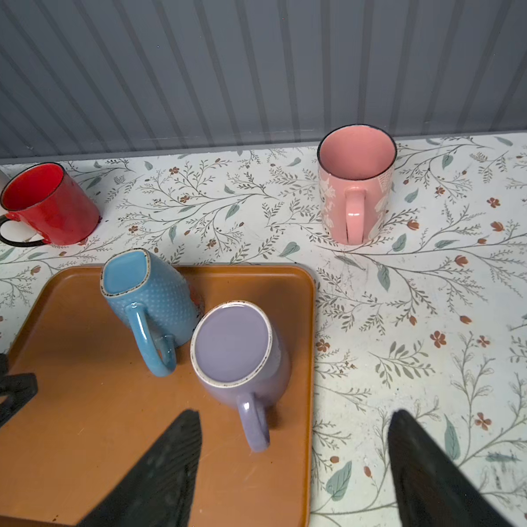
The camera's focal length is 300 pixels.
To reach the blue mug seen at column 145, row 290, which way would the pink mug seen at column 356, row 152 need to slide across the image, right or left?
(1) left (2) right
(1)
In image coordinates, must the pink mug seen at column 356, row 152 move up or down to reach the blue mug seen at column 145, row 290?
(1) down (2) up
(1)
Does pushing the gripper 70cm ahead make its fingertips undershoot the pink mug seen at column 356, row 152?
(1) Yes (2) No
(2)
